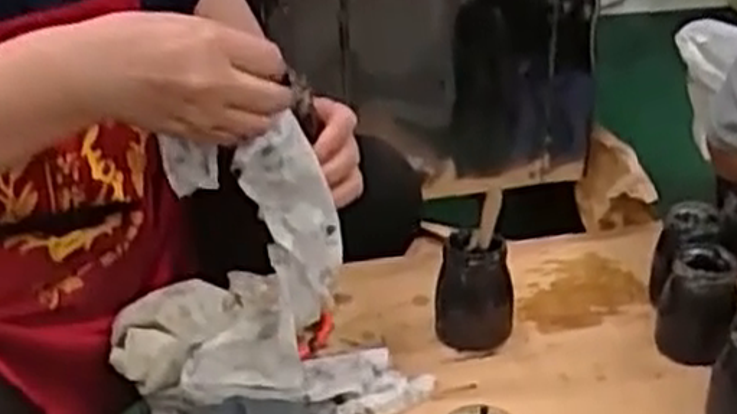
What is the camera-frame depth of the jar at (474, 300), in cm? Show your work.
Opposite edges: (473, 231), (473, 354)
Real size across the view ≈ 10.5 cm
Apparent size = 354 - 231 = 123 px
Focal length ≈ 1080 px
Depth = focal length * real size / apparent size = 1080 * 10.5 / 123 = 92.2 cm
